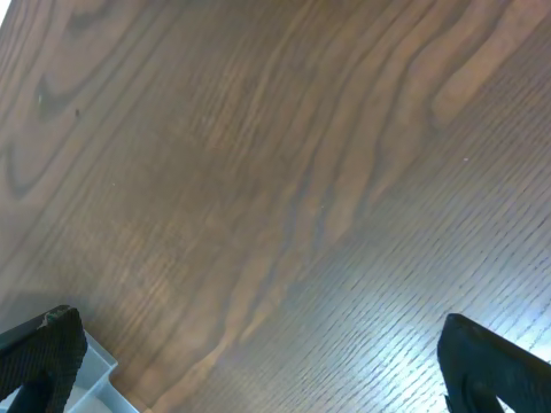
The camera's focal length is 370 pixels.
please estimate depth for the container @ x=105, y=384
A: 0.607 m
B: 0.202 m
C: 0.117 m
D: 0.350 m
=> D
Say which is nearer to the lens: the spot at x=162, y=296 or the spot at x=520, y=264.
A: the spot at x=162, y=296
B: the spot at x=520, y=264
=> B
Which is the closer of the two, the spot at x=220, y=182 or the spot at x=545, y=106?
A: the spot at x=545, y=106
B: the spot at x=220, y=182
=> A
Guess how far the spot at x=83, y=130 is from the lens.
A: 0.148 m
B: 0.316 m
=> B
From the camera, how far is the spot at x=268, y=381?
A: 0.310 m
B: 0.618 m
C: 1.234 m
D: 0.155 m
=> A
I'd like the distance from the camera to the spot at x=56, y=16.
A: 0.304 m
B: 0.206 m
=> A
